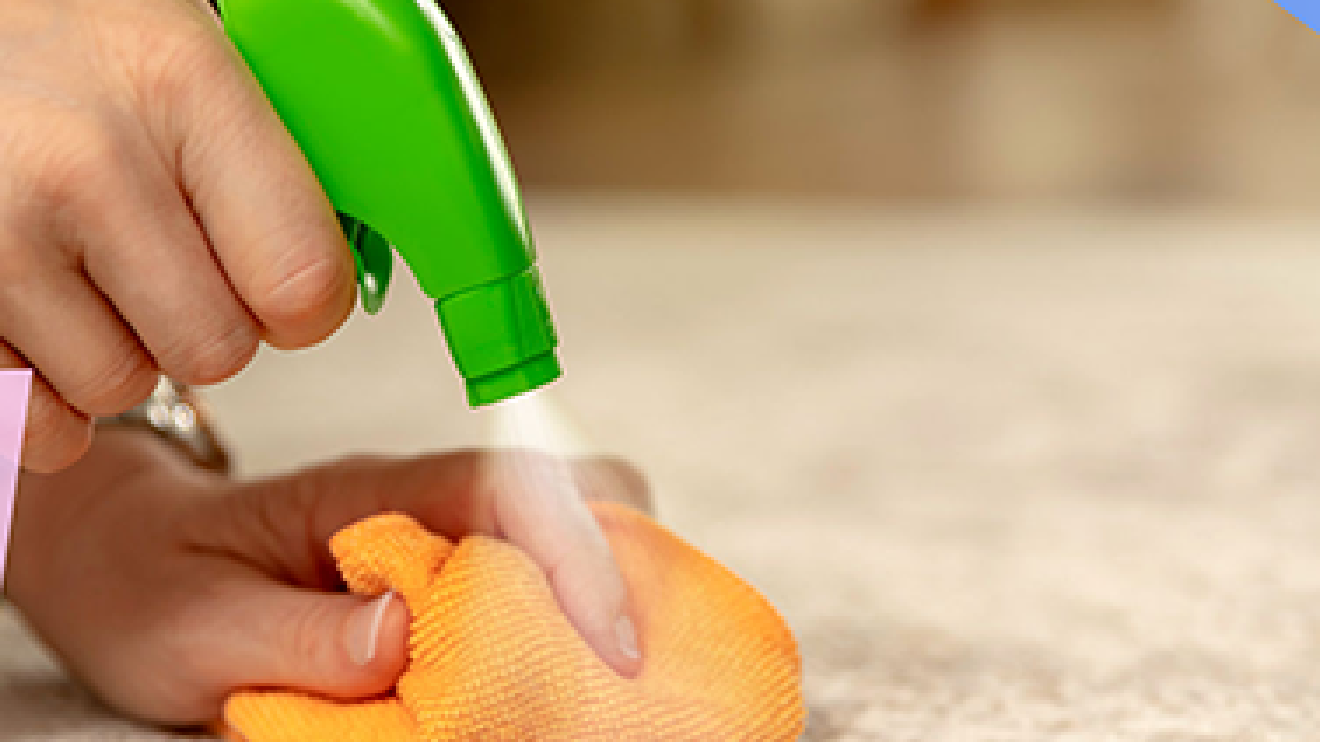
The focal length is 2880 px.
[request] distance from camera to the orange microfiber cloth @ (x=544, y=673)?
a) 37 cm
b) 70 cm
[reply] b) 70 cm
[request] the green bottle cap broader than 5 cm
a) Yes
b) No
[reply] b) No
